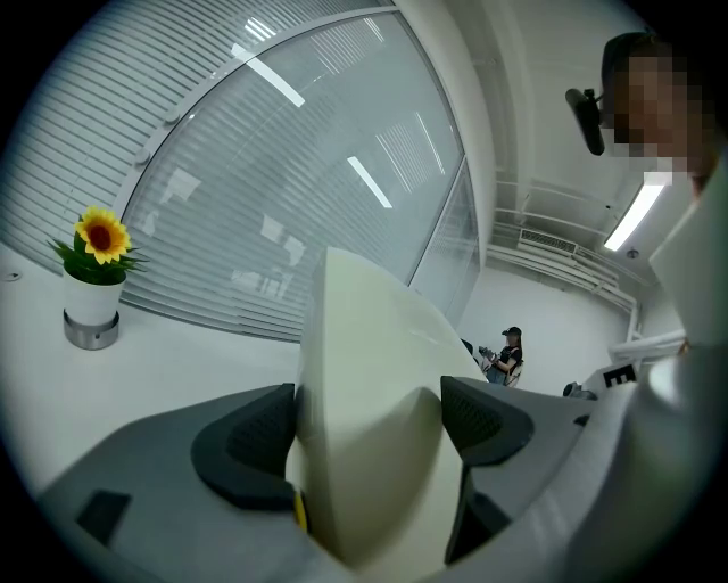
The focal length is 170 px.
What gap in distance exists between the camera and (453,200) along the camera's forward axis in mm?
1087

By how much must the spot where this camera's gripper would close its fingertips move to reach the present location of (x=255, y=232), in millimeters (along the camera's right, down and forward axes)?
(-289, -206, 269)

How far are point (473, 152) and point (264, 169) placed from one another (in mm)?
1686

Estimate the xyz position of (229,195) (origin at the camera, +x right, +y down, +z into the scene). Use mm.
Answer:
(-316, -225, 302)

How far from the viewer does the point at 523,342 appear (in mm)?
2187

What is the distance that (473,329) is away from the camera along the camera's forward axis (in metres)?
2.593

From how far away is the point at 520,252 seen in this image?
2.215 metres

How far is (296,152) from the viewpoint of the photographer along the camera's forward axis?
0.364 meters

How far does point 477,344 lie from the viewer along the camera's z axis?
2.500m

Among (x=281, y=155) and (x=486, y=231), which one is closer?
(x=281, y=155)

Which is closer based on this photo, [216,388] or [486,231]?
[216,388]

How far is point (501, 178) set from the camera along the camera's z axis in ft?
6.217

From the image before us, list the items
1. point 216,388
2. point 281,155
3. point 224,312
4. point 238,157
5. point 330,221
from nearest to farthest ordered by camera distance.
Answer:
1. point 216,388
2. point 238,157
3. point 281,155
4. point 224,312
5. point 330,221

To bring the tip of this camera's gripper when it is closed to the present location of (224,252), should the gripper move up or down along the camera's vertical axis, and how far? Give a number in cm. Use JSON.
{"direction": "up", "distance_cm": 15.2}

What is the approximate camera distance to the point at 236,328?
0.410 meters

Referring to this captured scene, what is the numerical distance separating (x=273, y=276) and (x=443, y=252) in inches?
45.75

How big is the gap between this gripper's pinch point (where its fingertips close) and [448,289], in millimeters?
1698

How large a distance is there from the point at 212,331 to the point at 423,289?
1143 mm

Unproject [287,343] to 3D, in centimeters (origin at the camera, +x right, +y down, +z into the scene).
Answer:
(-25.8, 16.5, 52.0)

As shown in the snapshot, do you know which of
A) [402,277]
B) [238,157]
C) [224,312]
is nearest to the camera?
[238,157]

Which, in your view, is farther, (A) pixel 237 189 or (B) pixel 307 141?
(B) pixel 307 141

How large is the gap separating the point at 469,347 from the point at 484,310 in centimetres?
158.2

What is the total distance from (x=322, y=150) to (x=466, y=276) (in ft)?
7.167

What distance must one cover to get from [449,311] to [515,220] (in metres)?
2.143

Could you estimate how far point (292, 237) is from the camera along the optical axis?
456mm

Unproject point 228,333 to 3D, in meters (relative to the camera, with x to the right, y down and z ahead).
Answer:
(-0.360, 0.105, 0.371)

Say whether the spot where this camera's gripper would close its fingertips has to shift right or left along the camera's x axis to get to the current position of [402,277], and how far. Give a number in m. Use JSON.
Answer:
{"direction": "right", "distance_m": 0.188}
